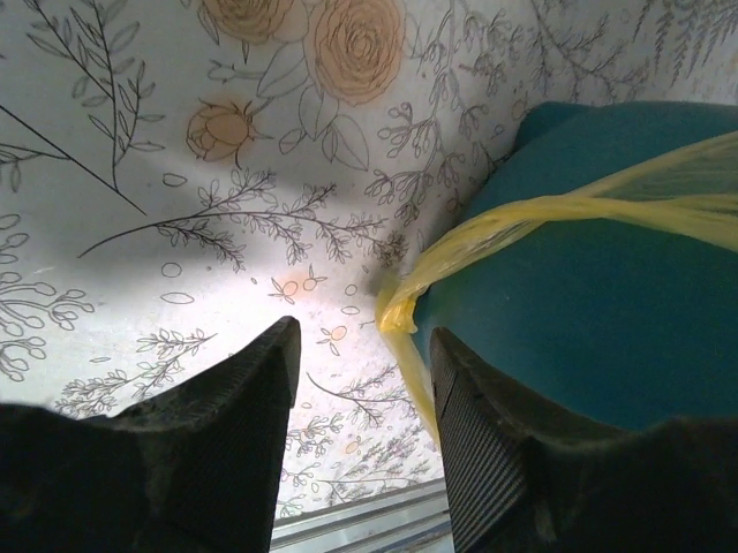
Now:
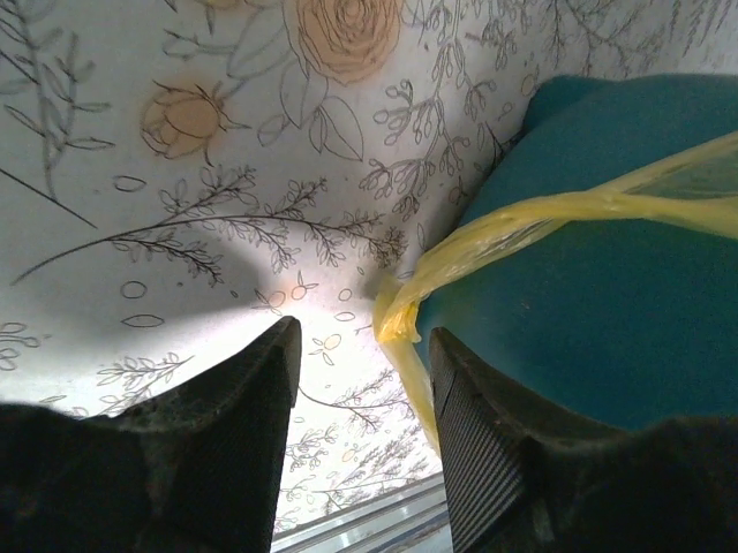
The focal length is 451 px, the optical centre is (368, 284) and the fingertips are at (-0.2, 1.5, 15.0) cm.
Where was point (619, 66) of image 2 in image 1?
[607, 95]
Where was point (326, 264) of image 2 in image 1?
[335, 260]
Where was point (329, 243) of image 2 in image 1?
[338, 242]
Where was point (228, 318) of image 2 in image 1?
[248, 302]
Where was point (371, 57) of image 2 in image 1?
[376, 83]
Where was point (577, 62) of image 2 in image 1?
[564, 91]
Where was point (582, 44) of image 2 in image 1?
[569, 75]
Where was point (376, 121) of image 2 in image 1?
[380, 137]
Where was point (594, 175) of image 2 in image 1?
[570, 183]
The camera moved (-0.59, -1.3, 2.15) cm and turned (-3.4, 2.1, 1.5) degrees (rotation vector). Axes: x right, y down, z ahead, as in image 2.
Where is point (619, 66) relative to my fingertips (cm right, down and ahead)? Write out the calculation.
Match in image 1: (607, 95)
Lens distortion: small
Without the rotation = (607, 95) rotated by (3.4, -2.1, -1.5) degrees = (587, 60)
Disparity in x = 587 − 619 = -32 px
Pixels from centre = 587 − 368 = 219 px
Depth = (focal length × move right − pixels from centre × move ahead) ÷ disparity = (451 × (-0.59) − 219 × 2.15) ÷ (-32) = (-266.09 − 470.85) ÷ (-32) = -736.94 ÷ (-32) = 23.0 cm
Right of the camera ≈ 13.0 cm
Down from the camera ≈ -11.3 cm
Offset = (right, down, depth) − fingertips = (13.0, -11.3, 23.0) − (-0.2, 1.5, 15.0) = (13.2, -12.8, 8.0) cm
Between the fingers? no
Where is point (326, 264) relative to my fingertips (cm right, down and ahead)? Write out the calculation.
Match in image 1: (335, 260)
Lens distortion: small
Without the rotation = (335, 260) rotated by (3.4, -2.1, -1.5) degrees = (317, 234)
Disparity in y = 234 − 264 = -30 px
Pixels from centre = 234 − 284 = -50 px
Depth = (focal length × move down − pixels from centre × move ahead) ÷ disparity = (451 × (-1.3) − (-50) × 2.15) ÷ (-30) = (-586.3 − (-107.5)) ÷ (-30) = -478.8 ÷ (-30) = 16.0 cm
Right of the camera = (x − centre x) × depth ÷ focal length = (326 − 368) × 16.0 ÷ 451 = -1.5 cm
Down from the camera = (y − centre y) × depth ÷ focal length = (264 − 284) × 16.0 ÷ 451 = -0.7 cm
Offset = (right, down, depth) − fingertips = (-1.5, -0.7, 16.0) − (-0.2, 1.5, 15.0) = (-1.3, -2.2, 1.0) cm
Between the fingers? no
